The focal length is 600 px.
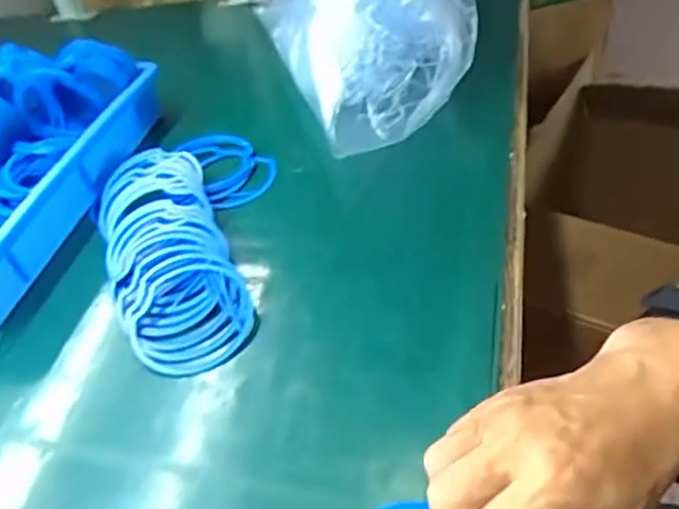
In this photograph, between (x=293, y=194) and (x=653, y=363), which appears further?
(x=293, y=194)

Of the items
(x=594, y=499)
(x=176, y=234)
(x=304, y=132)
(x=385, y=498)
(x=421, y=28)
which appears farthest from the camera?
(x=304, y=132)

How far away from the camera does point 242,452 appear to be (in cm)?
38.0

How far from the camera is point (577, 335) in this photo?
93.9 centimetres

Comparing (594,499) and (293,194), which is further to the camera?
(293,194)

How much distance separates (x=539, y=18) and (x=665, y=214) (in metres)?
0.549

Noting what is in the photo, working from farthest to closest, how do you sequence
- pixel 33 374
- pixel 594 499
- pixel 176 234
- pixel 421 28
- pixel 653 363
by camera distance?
pixel 421 28, pixel 176 234, pixel 33 374, pixel 653 363, pixel 594 499

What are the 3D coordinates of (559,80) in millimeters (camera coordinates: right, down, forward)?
(502, -396, 1363)

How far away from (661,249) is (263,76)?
0.721 metres

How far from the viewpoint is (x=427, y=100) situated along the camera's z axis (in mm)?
604

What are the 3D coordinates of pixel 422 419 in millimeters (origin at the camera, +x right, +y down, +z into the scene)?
(52, 104, 377)

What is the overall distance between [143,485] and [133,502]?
11mm

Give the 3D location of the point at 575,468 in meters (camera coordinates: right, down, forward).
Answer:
(0.102, 0.093, 0.260)

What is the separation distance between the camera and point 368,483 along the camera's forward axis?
352 mm

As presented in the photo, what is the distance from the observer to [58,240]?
0.543 m

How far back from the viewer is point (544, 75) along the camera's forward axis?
4.273 feet

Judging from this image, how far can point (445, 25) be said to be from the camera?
0.602 meters

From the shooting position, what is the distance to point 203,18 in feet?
3.306

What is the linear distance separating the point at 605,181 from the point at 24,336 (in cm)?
114.4

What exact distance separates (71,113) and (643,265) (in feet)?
2.648

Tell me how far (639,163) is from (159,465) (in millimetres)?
1181

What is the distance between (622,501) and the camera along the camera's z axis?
264 millimetres

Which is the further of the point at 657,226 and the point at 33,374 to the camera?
the point at 657,226
